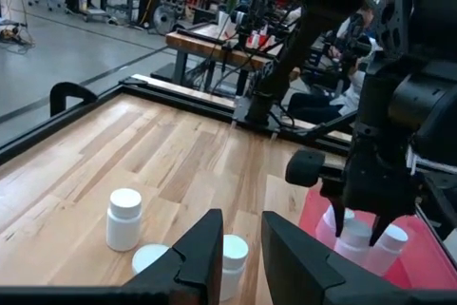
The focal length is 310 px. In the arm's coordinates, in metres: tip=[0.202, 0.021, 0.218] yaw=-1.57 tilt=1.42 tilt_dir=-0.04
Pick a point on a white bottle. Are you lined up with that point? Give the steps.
White bottle: pixel (123, 224)
Going straight down, the gripper lands: below the picture
Gap right in the picture: about -0.083 m
Gap up in the picture: about 0.195 m
Picture right, in the arm's axes = (cos(yaw), sin(yaw)) = (cos(-1.57), sin(-1.57)) = (0.001, -1.000)
Picture up, in the arm's axes = (-sin(yaw), cos(yaw)) = (1.000, 0.001)
Move = gap right * picture right + gap up * picture up = -0.083 * (0.001, -1.000) + 0.195 * (1.000, 0.001) = (0.195, 0.083) m
New position = tip + move = (0.202, 0.021) + (0.195, 0.083) = (0.397, 0.104) m
Distance to move = sqrt(0.195^2 + 0.083^2) = 0.212 m
Lined up (within 0.02 m)? 0.212 >= 0.02, so no
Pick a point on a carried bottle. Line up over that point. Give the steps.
Carried bottle: pixel (326, 226)
Going straight down, the gripper lands: below the picture
Gap right in the picture: about 0.187 m
Gap up in the picture: about 0.262 m
Picture right, in the arm's axes = (cos(yaw), sin(yaw)) = (cos(-1.57), sin(-1.57)) = (0.001, -1.000)
Picture up, in the arm's axes = (-sin(yaw), cos(yaw)) = (1.000, 0.001)
Move = gap right * picture right + gap up * picture up = 0.187 * (0.001, -1.000) + 0.262 * (1.000, 0.001) = (0.262, -0.187) m
New position = tip + move = (0.202, 0.021) + (0.262, -0.187) = (0.464, -0.166) m
Distance to move = sqrt(0.262^2 + (-0.187)^2) = 0.322 m
Already lined up (within 0.02 m)? 0.322 >= 0.02, so no
